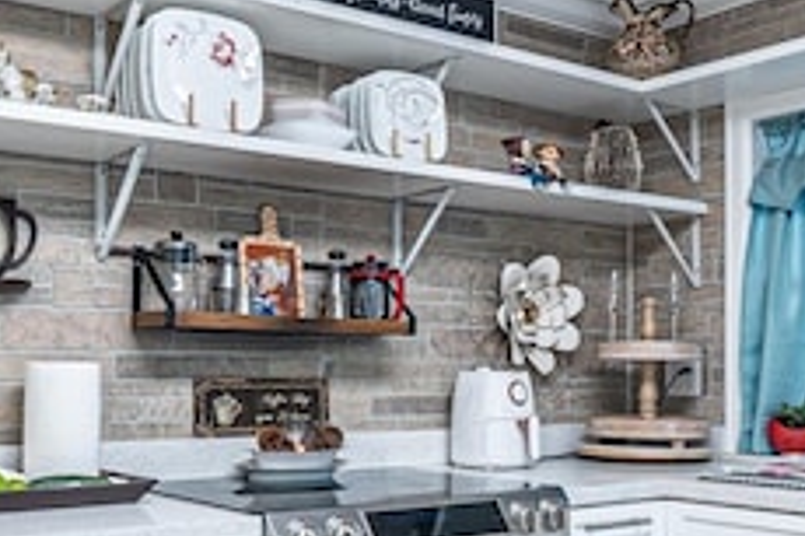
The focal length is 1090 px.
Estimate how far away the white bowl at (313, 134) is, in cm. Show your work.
Opposite edges: (262, 126), (355, 143)
Actual size ~ 22.2 cm
Size in the image = sqrt((355 - 262)**2 + (143 - 126)**2) = 95 px
Depth = focal length * actual size / size in the image = 1090 * 22.2 / 95 = 254.7 cm
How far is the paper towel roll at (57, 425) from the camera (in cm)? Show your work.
Opposite edges: (61, 359), (61, 476)
Actual size ~ 25.1 cm
Size in the image = 476 - 359 = 117 px
Depth = focal length * actual size / size in the image = 1090 * 25.1 / 117 = 233.8 cm
